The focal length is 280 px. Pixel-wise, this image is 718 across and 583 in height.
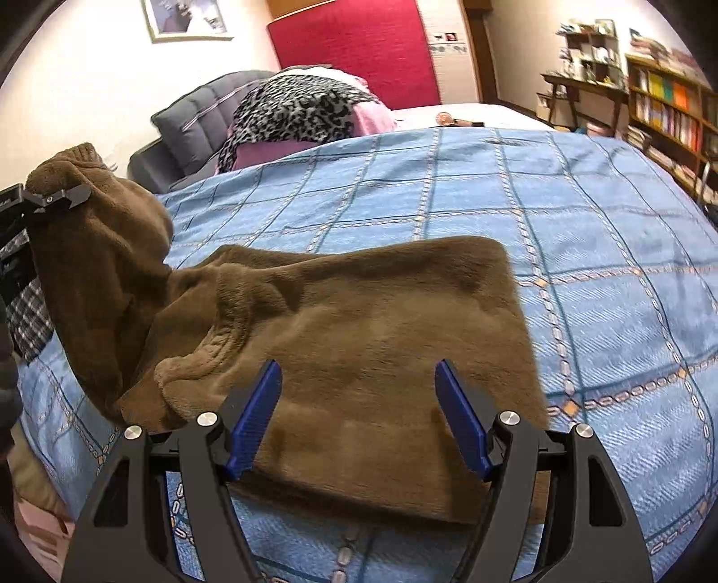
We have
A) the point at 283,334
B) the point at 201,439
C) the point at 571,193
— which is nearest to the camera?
the point at 201,439

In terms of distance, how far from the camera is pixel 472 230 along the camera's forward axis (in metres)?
0.301

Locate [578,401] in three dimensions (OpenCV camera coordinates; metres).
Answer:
(0.152, 0.074, 0.132)

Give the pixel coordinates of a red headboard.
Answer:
(355, 50)

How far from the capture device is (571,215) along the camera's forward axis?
0.272 meters

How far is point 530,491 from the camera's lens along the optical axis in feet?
0.139

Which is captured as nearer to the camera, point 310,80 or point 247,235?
point 247,235

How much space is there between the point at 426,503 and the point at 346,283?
15.7 cm

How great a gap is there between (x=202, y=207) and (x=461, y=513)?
2.416 ft

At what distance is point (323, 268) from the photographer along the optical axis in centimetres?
21.2

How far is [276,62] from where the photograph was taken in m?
2.414

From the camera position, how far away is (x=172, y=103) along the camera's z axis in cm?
95.4

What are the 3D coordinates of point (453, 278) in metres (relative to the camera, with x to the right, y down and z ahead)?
(0.069, -0.010, 0.189)

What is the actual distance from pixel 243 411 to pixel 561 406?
0.187 metres

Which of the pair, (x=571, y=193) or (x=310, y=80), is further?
(x=310, y=80)

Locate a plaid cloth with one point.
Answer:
[27, 314]

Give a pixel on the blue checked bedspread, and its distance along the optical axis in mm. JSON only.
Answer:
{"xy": [584, 224], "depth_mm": 253}

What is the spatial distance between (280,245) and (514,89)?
5.357 m

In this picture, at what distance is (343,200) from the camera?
0.436 meters

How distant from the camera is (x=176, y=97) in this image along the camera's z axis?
1.136 metres
